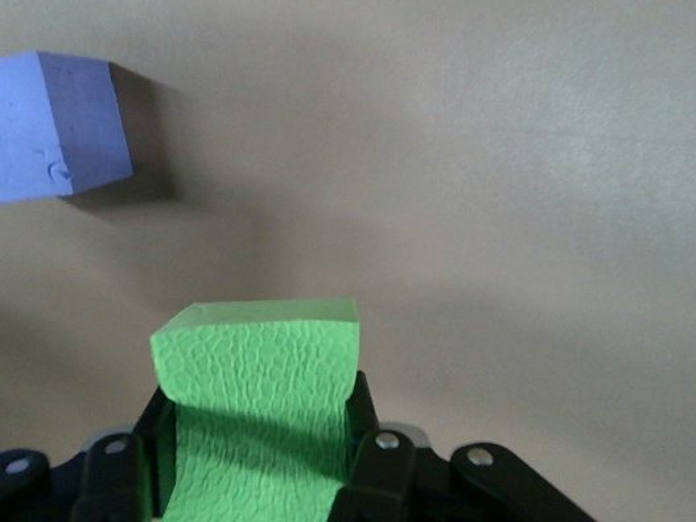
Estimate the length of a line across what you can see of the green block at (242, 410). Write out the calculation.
Actual size ~ 4.5 cm
Edge pixels: (177, 410), (344, 410)
Size in the image = 344 - 177 = 167 px
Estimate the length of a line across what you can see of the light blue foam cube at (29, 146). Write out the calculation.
Actual size ~ 6.0 cm
Edge pixels: (14, 56), (39, 198)
Size in the image = sqrt((39 - 14)**2 + (198 - 56)**2) = 144 px
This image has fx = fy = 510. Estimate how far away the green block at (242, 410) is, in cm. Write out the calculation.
Depth = focal length * actual size / size in the image = 510 * 4.5 / 167 = 13.7 cm
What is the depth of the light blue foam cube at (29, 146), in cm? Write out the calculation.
Depth = focal length * actual size / size in the image = 510 * 6.0 / 144 = 21.2 cm
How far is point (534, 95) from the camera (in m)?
0.238
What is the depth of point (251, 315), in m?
0.147
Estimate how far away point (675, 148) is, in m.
0.233
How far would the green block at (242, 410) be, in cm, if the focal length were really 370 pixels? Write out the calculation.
Depth = focal length * actual size / size in the image = 370 * 4.5 / 167 = 10.0 cm
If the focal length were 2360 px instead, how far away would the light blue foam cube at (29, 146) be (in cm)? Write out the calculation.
Depth = focal length * actual size / size in the image = 2360 * 6.0 / 144 = 98.3 cm
